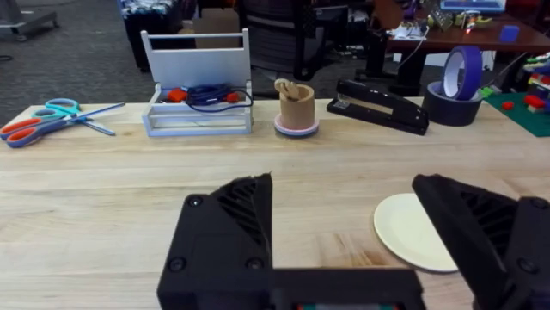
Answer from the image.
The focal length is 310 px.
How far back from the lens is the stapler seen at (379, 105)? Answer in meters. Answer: 0.562 m.
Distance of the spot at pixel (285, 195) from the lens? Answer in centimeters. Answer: The depth is 42.7 cm.
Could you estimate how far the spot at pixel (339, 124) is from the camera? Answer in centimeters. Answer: About 57.8 cm from the camera.
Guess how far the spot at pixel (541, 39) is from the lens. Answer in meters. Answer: Estimated at 1.312 m.
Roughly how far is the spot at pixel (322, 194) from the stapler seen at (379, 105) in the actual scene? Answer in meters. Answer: Around 0.232 m, point to point.
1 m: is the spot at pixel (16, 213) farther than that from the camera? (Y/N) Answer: N
